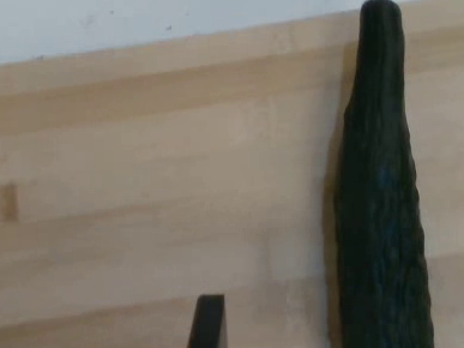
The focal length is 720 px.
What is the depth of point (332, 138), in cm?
35.0
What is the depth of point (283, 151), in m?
0.348
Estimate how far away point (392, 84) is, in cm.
31.9
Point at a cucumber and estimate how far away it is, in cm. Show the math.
Location: (387, 336)
Edge pixels: (335, 209), (417, 204)
Size in the image = √((417 − 335)² + (209 − 204)²) = 82 px
Real size ≈ 3.4 cm
Distance from the camera = focal length × real size ÷ size in the image = 720 × 3.4 ÷ 82 = 29.9 cm
